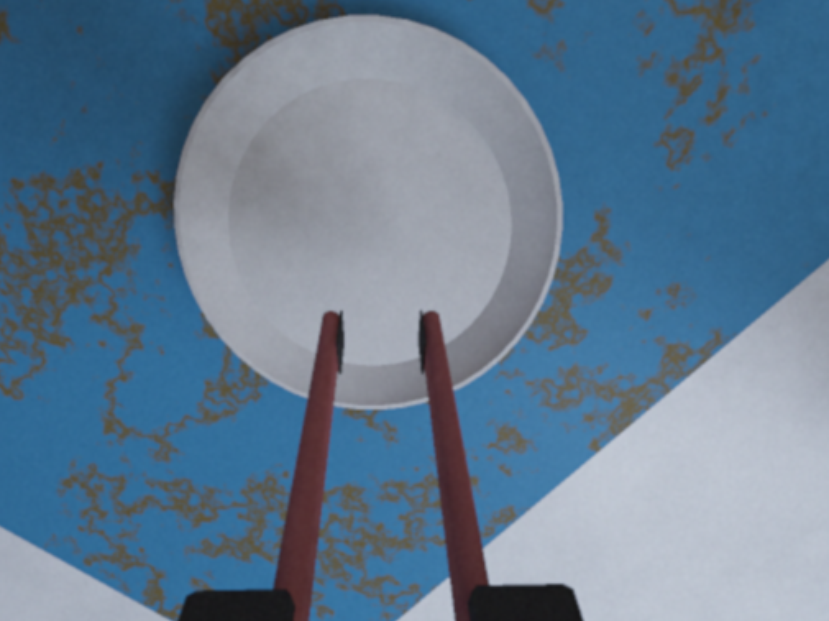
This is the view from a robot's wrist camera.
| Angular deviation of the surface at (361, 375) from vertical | 55° |
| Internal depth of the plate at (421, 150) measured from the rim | 1 cm |
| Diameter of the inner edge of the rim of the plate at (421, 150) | 15 cm |
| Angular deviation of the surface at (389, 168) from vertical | 90° |
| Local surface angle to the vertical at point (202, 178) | 53° |
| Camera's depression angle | 72° |
